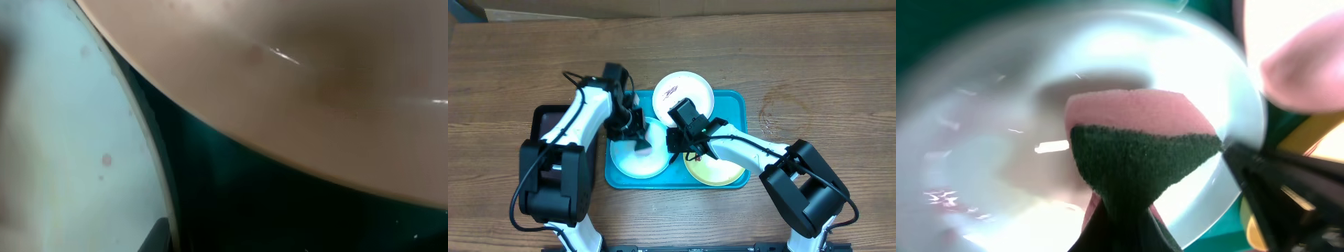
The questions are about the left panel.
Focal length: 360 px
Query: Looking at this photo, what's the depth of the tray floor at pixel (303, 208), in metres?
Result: 0.096 metres
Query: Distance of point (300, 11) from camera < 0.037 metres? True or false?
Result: false
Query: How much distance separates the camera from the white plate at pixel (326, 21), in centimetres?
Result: 8.5 centimetres
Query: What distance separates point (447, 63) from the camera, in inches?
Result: 3.2 inches
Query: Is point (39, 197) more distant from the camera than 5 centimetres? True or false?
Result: true
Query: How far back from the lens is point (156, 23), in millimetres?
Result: 88 millimetres
